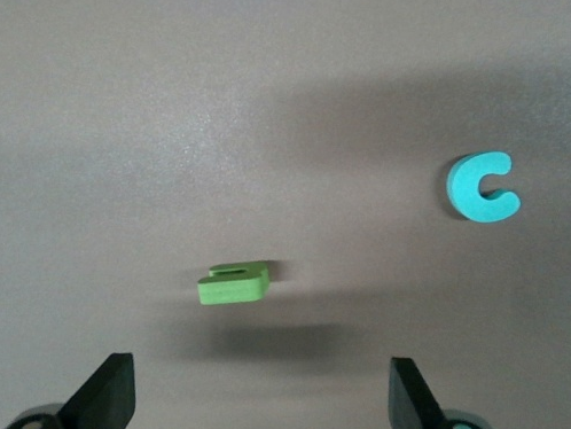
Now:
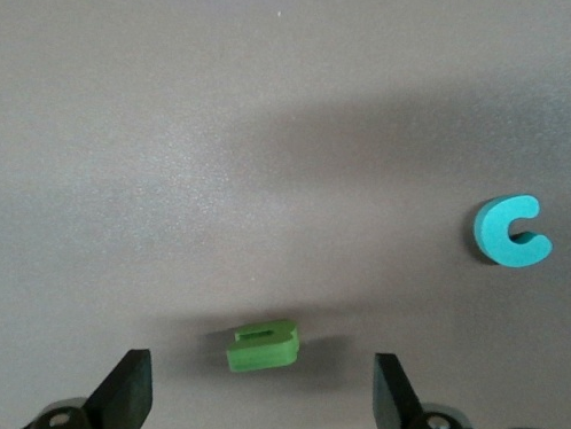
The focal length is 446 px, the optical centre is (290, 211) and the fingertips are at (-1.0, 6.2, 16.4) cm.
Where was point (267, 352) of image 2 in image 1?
[237, 288]
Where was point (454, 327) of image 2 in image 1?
[421, 279]
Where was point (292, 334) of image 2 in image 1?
[262, 273]
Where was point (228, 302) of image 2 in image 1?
[211, 257]
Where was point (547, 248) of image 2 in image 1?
[515, 205]
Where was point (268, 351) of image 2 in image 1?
[237, 287]
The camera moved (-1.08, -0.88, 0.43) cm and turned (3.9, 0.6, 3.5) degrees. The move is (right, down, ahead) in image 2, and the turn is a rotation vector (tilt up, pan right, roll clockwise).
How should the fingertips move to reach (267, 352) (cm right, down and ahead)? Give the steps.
Same point in image 1: (237, 288)
Lens distortion: small
Without the rotation = (237, 288) rotated by (-3.9, -0.6, -3.5) degrees = (237, 323)
Shift in x = 237 - 267 = -30 px
Pixels from centre = 237 - 290 = -53 px
Depth = (focal length * move right - pixels from centre * move ahead) / shift = (446 * (-1.08) - (-53) * 0.43) / (-30) = (-481.68 - (-22.79)) / (-30) = -458.89 / (-30) = 15.3 cm
Right of the camera = (x - centre x) * depth / focal length = (267 - 290) * 15.3 / 446 = -0.8 cm
Down from the camera = (y - centre y) * depth / focal length = (352 - 211) * 15.3 / 446 = 4.8 cm
From the fingertips = (right, down, depth) - fingertips = (-0.8, 4.8, 15.3) - (-1.0, 6.2, 16.4) = (0.2, -1.4, -1.1) cm
Would the fingertips close on that exact spot? maybe
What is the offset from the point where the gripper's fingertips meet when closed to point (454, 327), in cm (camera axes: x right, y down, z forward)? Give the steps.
Same point in image 1: (421, 279)
Lens distortion: small
Without the rotation = (421, 279) rotated by (-3.9, -0.6, -3.5) degrees = (422, 302)
Shift in x = 422 - 454 = -32 px
Pixels from centre = 422 - 290 = 132 px
Depth = (focal length * move right - pixels from centre * move ahead) / shift = (446 * (-1.08) - 132 * 0.43) / (-32) = (-481.68 - 56.76) / (-32) = -538.44 / (-32) = 16.8 cm
Right of the camera = (x - centre x) * depth / focal length = (454 - 290) * 16.8 / 446 = 6.2 cm
Down from the camera = (y - centre y) * depth / focal length = (327 - 211) * 16.8 / 446 = 4.4 cm
From the fingertips = (right, down, depth) - fingertips = (6.2, 4.4, 16.8) - (-1.0, 6.2, 16.4) = (7.2, -1.8, 0.4) cm
Would the fingertips close on that exact spot? no
